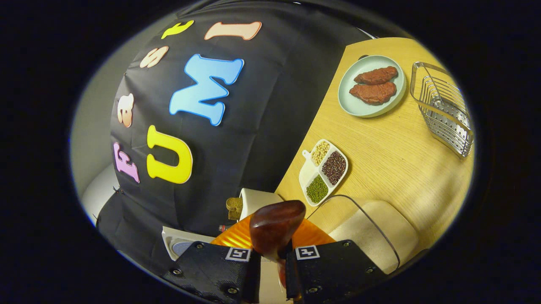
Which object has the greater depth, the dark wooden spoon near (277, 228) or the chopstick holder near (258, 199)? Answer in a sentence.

For the dark wooden spoon near (277, 228) versus the chopstick holder near (258, 199), the deeper object is the chopstick holder.

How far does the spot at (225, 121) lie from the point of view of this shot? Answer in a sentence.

The image puts the spot at (225, 121) at a depth of 54.2 cm.

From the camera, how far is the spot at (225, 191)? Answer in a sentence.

The image puts the spot at (225, 191) at a depth of 67.4 cm.

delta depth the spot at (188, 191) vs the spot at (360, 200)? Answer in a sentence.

The front-to-back separation from the spot at (360, 200) back to the spot at (188, 191) is 47.0 cm.

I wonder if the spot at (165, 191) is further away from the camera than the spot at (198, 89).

Yes.

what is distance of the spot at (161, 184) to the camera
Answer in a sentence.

The distance from the camera to the spot at (161, 184) is 63.0 cm.

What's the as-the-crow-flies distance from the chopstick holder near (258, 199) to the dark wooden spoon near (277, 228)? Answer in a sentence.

The Euclidean distance from the chopstick holder near (258, 199) to the dark wooden spoon near (277, 228) measures 34.7 cm.

